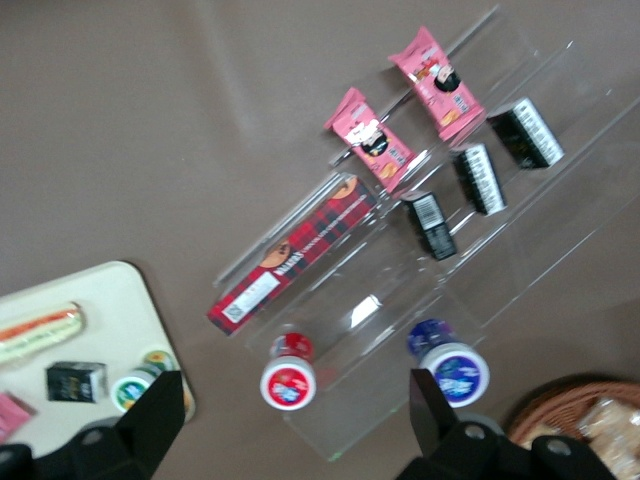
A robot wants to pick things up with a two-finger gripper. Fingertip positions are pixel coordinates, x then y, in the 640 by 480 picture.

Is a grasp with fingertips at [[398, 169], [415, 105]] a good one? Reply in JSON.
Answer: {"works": false, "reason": "finger_hits_object"}

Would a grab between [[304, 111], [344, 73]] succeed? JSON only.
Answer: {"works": false, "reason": "misses"}

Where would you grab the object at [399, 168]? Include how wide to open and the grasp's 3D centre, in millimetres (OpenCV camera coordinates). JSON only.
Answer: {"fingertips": [[334, 144], [373, 107]], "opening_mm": 66, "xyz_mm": [37, -144, 483]}

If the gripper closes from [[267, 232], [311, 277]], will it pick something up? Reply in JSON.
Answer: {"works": true}

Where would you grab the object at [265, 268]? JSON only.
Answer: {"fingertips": [[272, 233], [309, 273]]}

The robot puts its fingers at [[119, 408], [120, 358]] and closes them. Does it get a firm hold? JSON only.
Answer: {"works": false, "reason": "misses"}

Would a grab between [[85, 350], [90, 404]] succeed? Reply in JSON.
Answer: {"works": true}

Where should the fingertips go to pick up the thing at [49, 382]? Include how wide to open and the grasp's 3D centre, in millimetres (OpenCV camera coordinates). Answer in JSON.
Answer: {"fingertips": [[50, 360], [108, 365]], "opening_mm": 85, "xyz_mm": [-363, 182, 566]}

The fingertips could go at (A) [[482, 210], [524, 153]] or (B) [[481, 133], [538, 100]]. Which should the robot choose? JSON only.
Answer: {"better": "B", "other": "finger_hits_object"}

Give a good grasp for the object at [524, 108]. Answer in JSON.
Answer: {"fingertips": [[496, 158], [541, 105]]}

